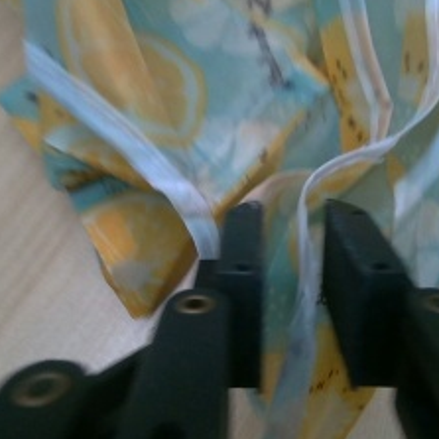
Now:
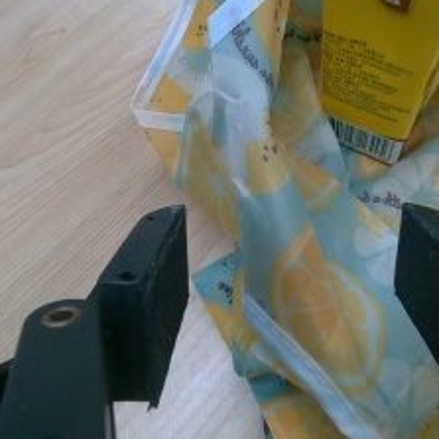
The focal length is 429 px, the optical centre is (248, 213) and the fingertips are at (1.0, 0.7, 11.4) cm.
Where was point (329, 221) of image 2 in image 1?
out of view
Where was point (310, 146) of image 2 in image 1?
out of view
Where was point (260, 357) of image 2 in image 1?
[66, 145]
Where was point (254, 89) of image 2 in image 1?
out of view
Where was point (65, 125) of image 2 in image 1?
out of view
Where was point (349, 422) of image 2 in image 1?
[162, 175]
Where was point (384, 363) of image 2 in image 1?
[203, 121]
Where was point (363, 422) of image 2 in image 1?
[178, 174]
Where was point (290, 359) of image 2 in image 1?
[89, 115]
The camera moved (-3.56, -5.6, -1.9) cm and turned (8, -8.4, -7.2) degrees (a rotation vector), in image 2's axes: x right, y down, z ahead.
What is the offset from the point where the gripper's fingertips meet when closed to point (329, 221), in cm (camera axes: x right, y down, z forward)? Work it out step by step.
In image 1: out of view, so can't triangulate
Depth ≈ 16.3 cm
Right of the camera = (x - centre x) × depth / focal length = (329 - 248) × 16.3 / 429 = 3.1 cm
Down from the camera = (y - centre y) × depth / focal length = (221 - 213) × 16.3 / 429 = 0.3 cm
From the fingertips = (right, down, depth) - fingertips = (3.1, 0.3, 16.3) - (1.0, 0.7, 11.4) = (2.1, -0.4, 4.9) cm
Between the fingers? no
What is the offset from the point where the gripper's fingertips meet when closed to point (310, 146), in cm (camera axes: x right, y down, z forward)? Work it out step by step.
In image 1: out of view, so can't triangulate
Depth ≈ 18.7 cm
Right of the camera = (x - centre x) × depth / focal length = (310 - 248) × 18.7 / 429 = 2.7 cm
Down from the camera = (y - centre y) × depth / focal length = (146 - 213) × 18.7 / 429 = -2.9 cm
From the fingertips = (right, down, depth) - fingertips = (2.7, -2.9, 18.7) - (1.0, 0.7, 11.4) = (1.7, -3.6, 7.3) cm
Between the fingers? no
